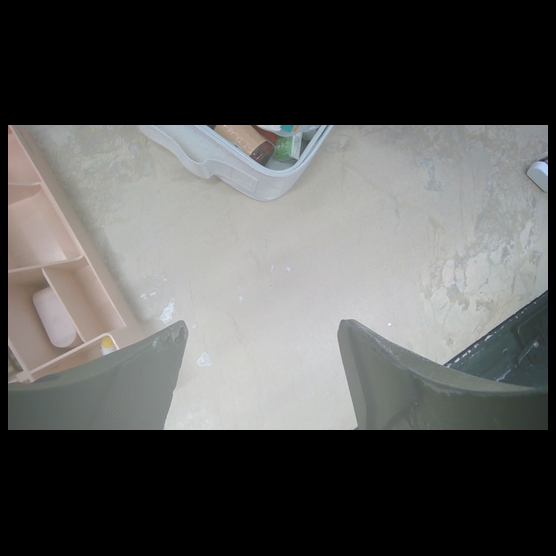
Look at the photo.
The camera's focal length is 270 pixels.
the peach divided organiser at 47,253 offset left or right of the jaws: left: 226mm
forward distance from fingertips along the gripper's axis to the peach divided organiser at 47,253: 120mm
